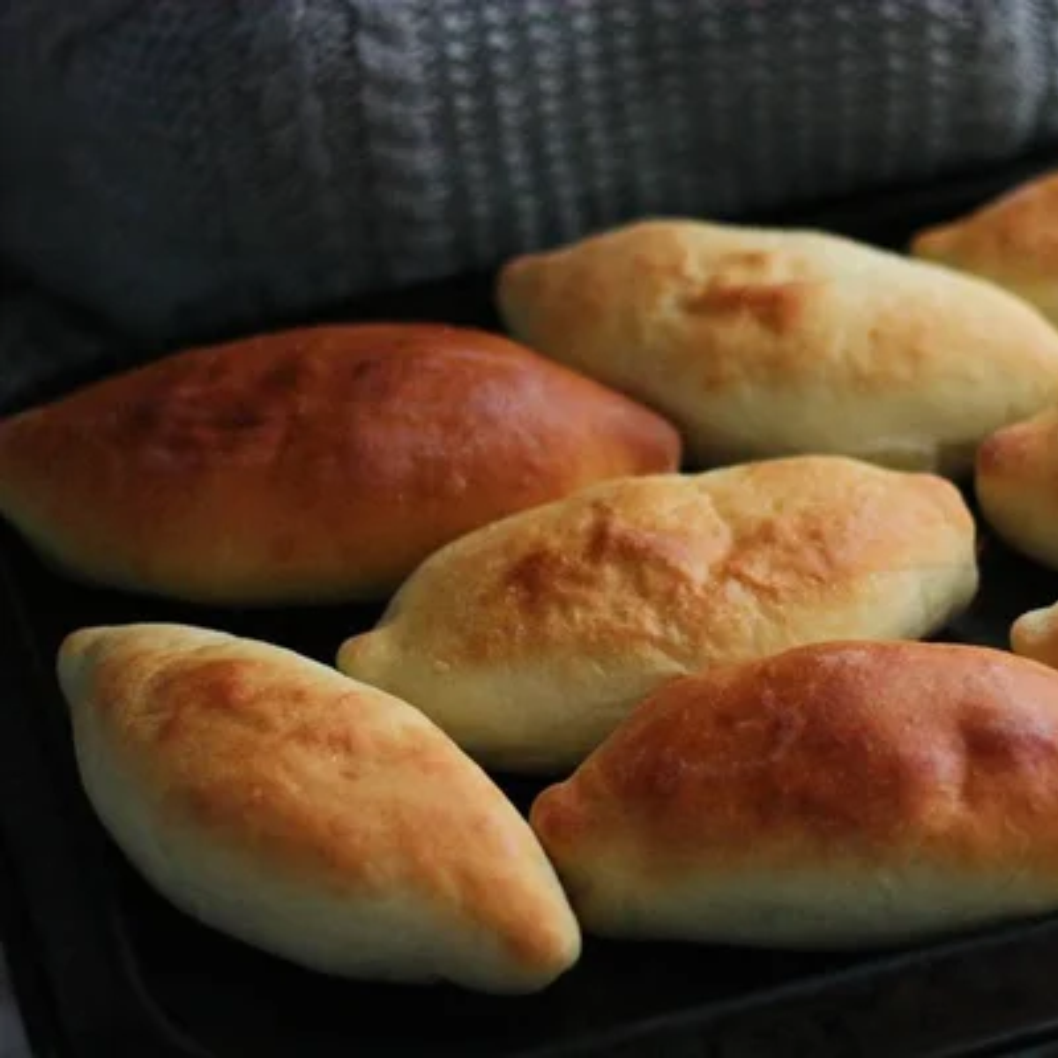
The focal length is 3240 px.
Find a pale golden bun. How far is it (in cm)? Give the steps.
Position in the image: (662, 593)
Edges: (350, 673), (969, 514)
Size in the image = sqrt((969 - 350)^2 + (673 - 514)^2) = 639 px
True size: about 12.2 cm
Depth = focal length * true size / size in the image = 3240 * 12.2 / 639 = 61.9 cm
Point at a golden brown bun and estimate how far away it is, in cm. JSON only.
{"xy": [868, 802], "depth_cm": 56.5}
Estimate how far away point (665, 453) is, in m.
0.667
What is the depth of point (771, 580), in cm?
61.6
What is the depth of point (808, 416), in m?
0.667
